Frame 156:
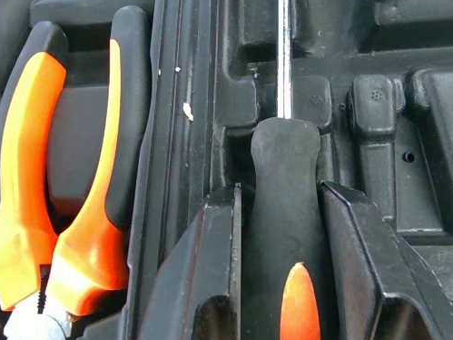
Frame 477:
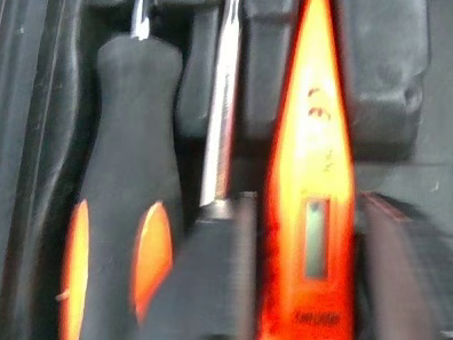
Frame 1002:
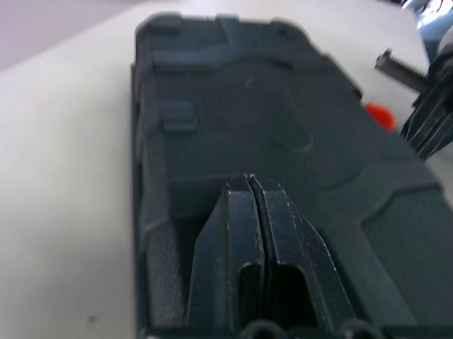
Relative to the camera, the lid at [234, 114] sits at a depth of 0.129 metres.
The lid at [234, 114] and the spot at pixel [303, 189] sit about 0.048 metres from each other.
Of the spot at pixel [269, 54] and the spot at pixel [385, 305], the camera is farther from the spot at pixel [269, 54].
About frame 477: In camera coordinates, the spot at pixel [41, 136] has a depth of 0.110 metres.
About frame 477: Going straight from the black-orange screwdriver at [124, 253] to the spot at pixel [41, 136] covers 0.035 metres.
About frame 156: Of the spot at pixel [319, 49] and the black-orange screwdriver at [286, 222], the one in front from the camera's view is the black-orange screwdriver at [286, 222].
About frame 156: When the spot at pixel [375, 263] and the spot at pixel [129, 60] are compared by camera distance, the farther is the spot at pixel [129, 60].
